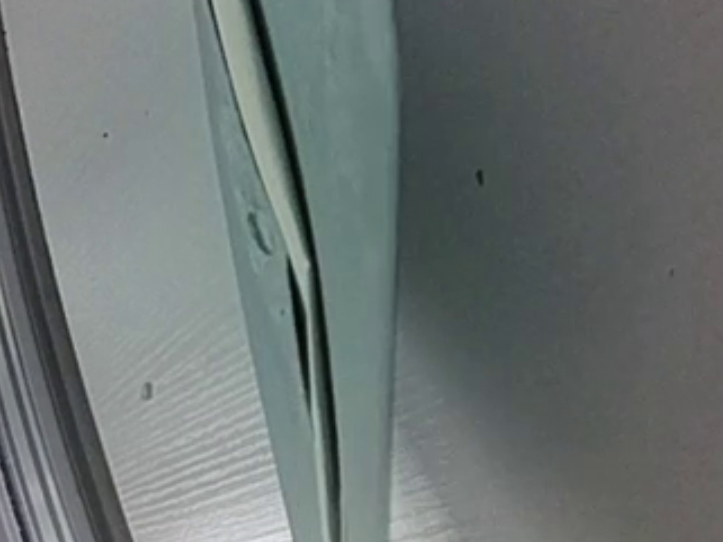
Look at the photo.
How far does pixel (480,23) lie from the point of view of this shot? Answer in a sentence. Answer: The camera sees pixel (480,23) at a depth of 6 inches.
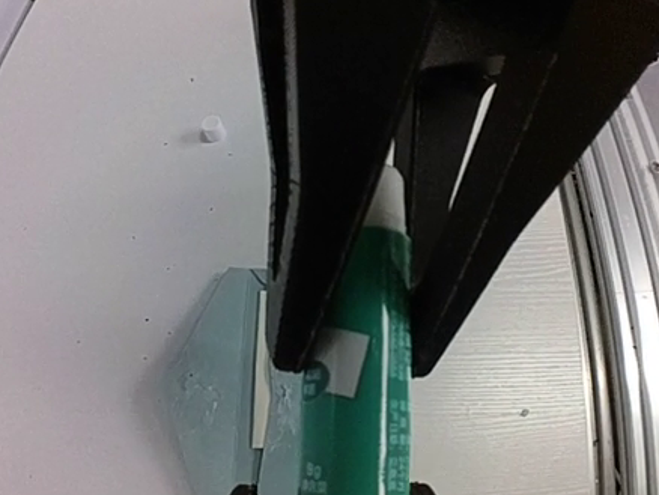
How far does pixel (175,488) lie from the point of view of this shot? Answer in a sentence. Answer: The camera sees pixel (175,488) at a depth of 15 inches.
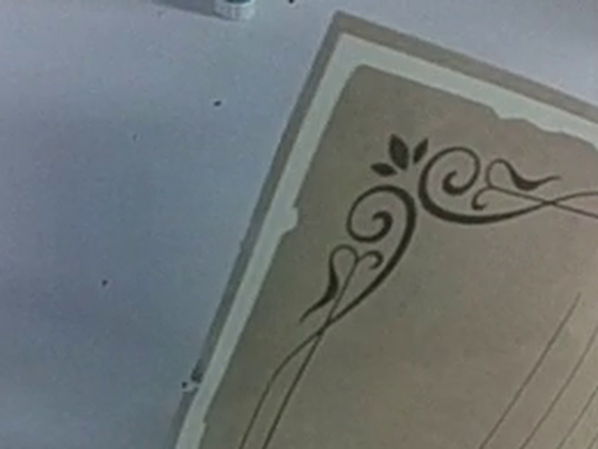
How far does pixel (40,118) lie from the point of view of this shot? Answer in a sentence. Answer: The camera sees pixel (40,118) at a depth of 13 inches.
